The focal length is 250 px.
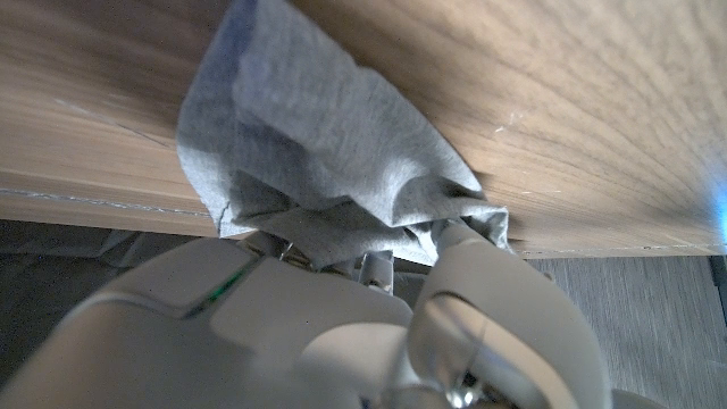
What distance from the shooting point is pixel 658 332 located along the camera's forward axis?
139.4cm

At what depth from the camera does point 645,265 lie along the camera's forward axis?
1.46m

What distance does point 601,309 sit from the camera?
1.57 m

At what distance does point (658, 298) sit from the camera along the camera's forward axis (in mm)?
1411

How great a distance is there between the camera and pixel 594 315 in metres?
1.59

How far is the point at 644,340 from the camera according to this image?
1422 mm

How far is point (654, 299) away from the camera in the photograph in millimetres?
1418
